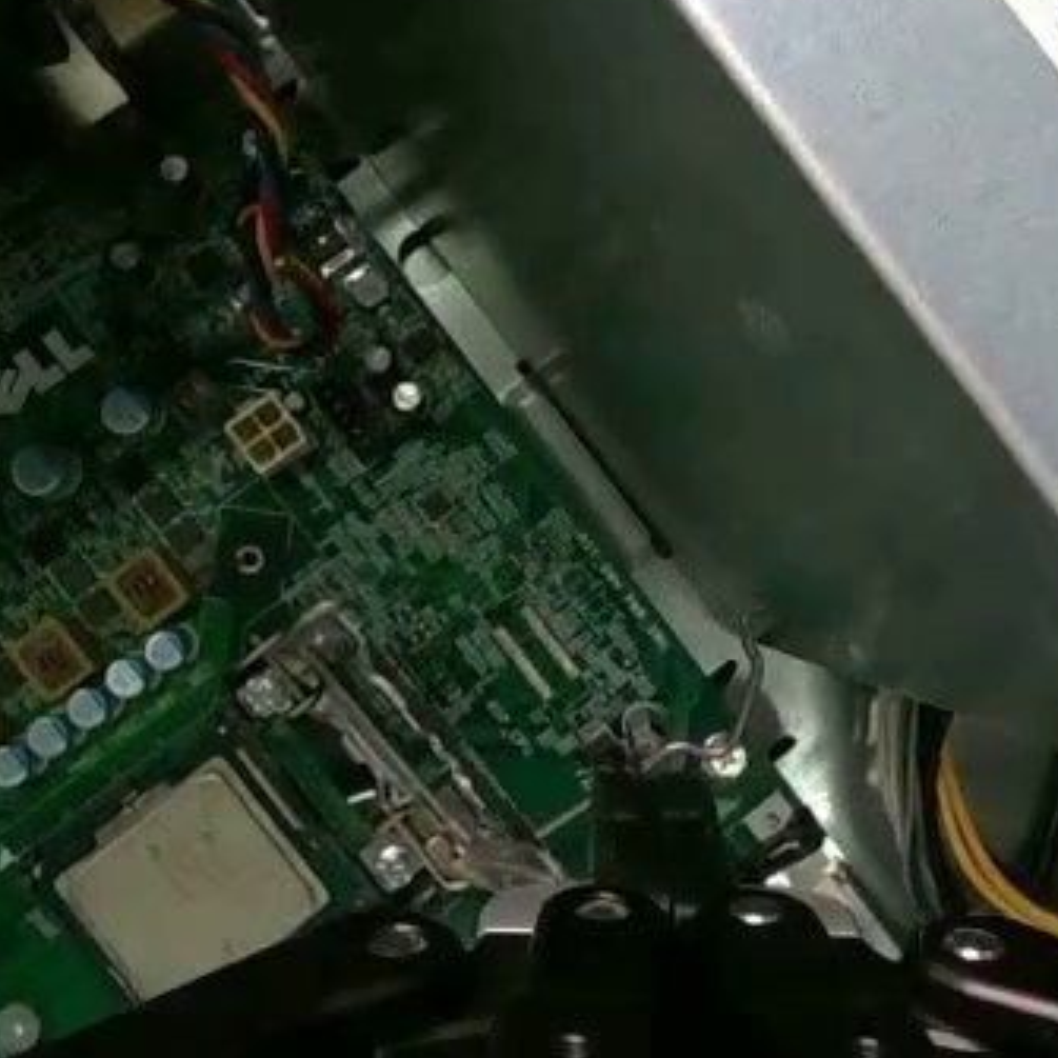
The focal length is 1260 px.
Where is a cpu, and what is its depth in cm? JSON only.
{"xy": [194, 876], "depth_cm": 19.8}
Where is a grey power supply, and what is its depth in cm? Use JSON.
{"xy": [917, 184], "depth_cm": 8.0}
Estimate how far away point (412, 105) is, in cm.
16.7
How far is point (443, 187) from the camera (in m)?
0.184
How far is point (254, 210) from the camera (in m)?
0.200
